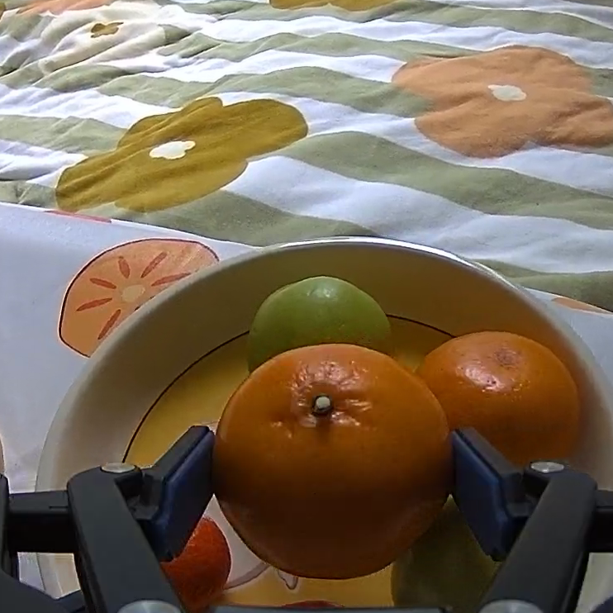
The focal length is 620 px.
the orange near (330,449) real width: 5.0 cm
